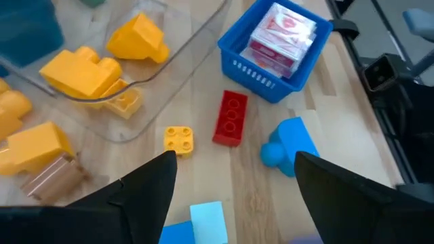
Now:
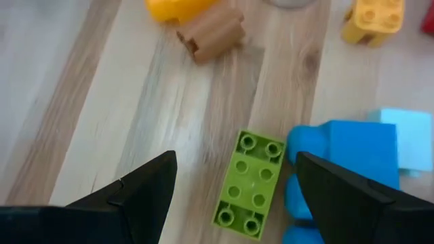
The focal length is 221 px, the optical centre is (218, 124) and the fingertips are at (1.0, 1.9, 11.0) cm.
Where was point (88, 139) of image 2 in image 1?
out of view
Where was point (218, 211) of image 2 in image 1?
out of view
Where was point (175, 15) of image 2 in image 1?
[26, 168]
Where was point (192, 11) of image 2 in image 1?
[40, 164]
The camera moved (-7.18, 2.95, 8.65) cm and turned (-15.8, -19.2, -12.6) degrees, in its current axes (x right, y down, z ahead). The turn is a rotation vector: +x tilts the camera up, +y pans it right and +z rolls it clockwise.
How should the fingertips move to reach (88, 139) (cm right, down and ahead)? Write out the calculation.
Match in image 1: out of view, so can't triangulate
Estimated depth ≈ 17.1 cm
Right of the camera = (x − centre x) × depth ÷ focal length = (88 − 218) × 17.1 ÷ 221 = -10.1 cm
Down from the camera = (y − centre y) × depth ÷ focal length = (139 − 124) × 17.1 ÷ 221 = 1.2 cm
From the fingertips = (right, down, depth) − fingertips = (-10.1, 1.2, 17.1) − (1.0, 1.9, 11.0) = (-11.1, -0.7, 6.1) cm
Would closing now pinch that exact spot? no
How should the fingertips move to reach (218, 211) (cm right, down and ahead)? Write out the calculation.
Match in image 1: out of view, so can't triangulate
Estimated depth ≈ 13.9 cm
Right of the camera = (x − centre x) × depth ÷ focal length = (218 − 218) × 13.9 ÷ 221 = 0.0 cm
Down from the camera = (y − centre y) × depth ÷ focal length = (211 − 124) × 13.9 ÷ 221 = 5.5 cm
From the fingertips = (right, down, depth) − fingertips = (0.0, 5.5, 13.9) − (1.0, 1.9, 11.0) = (-1.0, 3.6, 2.9) cm
Would closing now pinch that exact spot? no
